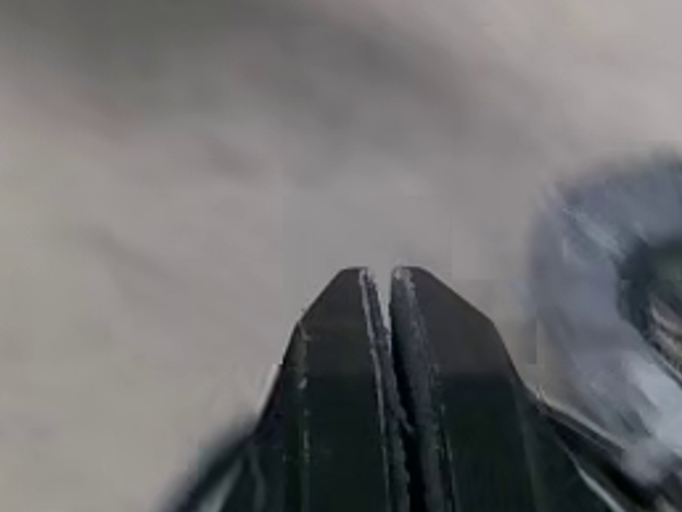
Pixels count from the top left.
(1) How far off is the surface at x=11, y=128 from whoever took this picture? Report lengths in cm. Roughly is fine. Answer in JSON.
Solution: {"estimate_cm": 20}
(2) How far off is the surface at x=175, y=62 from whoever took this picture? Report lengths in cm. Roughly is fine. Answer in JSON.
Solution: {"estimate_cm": 22}
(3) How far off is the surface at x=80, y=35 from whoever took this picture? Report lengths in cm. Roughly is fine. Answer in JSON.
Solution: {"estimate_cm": 22}
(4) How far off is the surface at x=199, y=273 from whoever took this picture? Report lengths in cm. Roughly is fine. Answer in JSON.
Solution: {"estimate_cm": 19}
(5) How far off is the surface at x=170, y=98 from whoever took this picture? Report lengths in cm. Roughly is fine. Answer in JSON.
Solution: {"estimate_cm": 21}
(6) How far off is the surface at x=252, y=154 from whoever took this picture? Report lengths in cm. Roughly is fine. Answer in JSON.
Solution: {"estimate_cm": 21}
